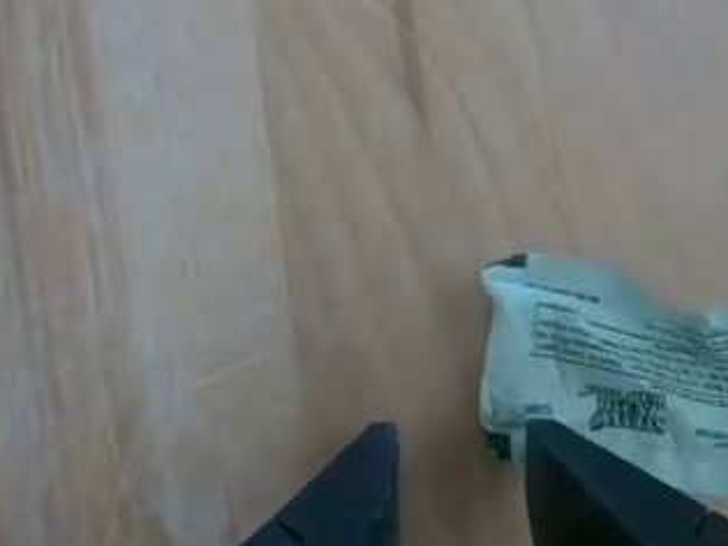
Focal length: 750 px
**Question:** Depth to the sachet at (502, 426), please. A rough figure will do.
**Answer:** Estimated at 4 inches.

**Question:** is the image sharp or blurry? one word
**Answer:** Blurry

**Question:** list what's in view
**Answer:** printed packet, wooden surface, dark gripper fingers

**Question:** Is the point at (72, 385) or is the point at (366, 8) the farther one from the camera?
**Answer:** The point at (366, 8) is further away.

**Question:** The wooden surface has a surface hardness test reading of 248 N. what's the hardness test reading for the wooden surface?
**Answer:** The hardness test reading for the wooden surface is 248 N.

**Question:** Give me the range from the camera to the point at (437, 385). A rough figure will do.
**Answer:** That's 4 inches.

**Question:** Depth estimate for the point at (290, 514), please. A rough figure will do.
**Answer:** 3 inches from the camera.

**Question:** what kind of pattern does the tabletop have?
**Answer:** It has a wood grain pattern running through light brown boards.

